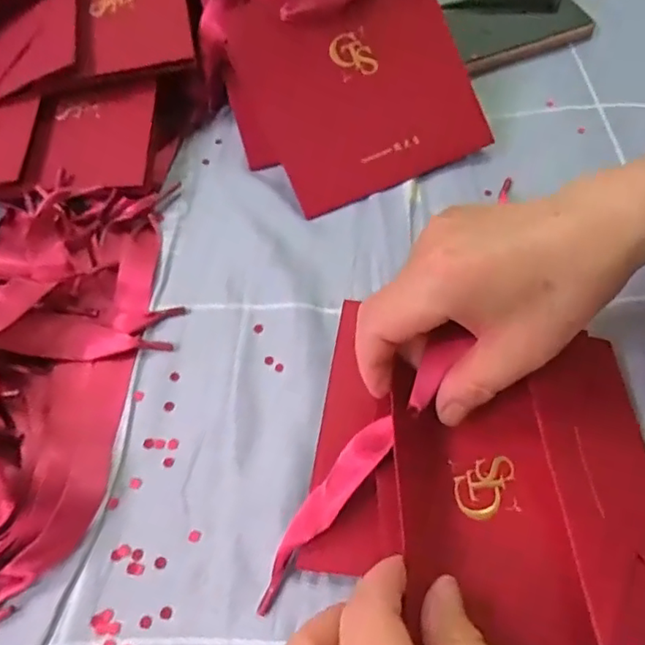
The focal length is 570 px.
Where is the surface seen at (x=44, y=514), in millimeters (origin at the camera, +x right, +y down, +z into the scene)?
(-125, 86, 282)

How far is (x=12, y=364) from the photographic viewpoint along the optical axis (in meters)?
0.314

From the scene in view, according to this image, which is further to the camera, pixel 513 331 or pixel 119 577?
pixel 119 577

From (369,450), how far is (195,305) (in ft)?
0.478

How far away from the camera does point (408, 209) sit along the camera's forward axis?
0.364 m

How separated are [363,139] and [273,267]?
10.6 cm

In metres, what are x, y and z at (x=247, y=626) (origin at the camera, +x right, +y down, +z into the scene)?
(-0.031, 0.132, 0.263)

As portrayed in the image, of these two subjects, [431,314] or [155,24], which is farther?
[155,24]

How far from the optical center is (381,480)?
25.7 cm

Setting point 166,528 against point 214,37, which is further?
point 214,37

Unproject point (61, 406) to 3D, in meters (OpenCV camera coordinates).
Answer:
(-0.132, 0.042, 0.312)

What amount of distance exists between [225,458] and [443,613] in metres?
0.131

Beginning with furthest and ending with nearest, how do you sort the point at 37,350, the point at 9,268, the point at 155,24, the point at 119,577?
the point at 155,24, the point at 9,268, the point at 37,350, the point at 119,577

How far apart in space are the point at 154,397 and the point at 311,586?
0.127 meters

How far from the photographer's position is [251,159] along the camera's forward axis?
388mm

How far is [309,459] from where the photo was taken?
296 mm

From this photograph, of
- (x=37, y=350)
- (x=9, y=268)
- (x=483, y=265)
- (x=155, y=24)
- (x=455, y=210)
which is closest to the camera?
(x=483, y=265)

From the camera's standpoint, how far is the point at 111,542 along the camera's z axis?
0.287 meters

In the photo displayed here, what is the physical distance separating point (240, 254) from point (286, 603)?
196mm

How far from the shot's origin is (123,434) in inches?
12.23

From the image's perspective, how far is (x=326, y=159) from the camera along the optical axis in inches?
14.87

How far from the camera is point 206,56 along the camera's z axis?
1.265 feet

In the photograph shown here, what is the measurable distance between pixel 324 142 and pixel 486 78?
147 mm
